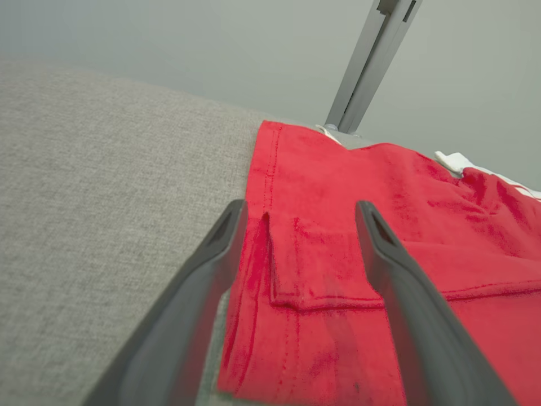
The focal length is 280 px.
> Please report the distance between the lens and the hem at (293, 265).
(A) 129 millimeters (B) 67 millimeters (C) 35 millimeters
A
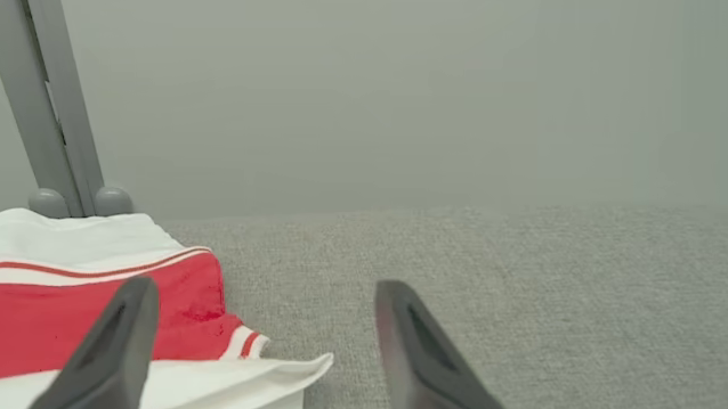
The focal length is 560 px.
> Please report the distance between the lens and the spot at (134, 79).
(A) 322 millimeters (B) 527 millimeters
B
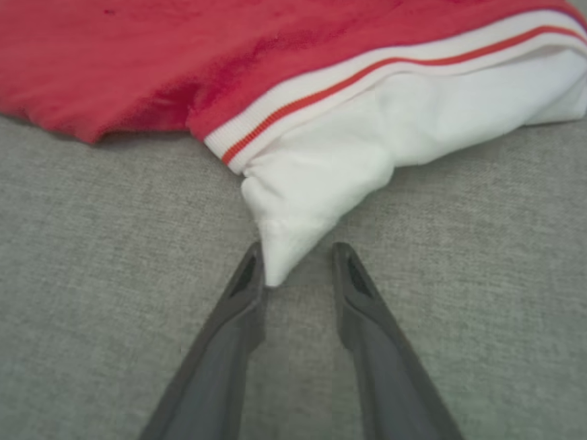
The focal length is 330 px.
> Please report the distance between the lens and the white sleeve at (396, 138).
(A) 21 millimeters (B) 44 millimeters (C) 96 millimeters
C
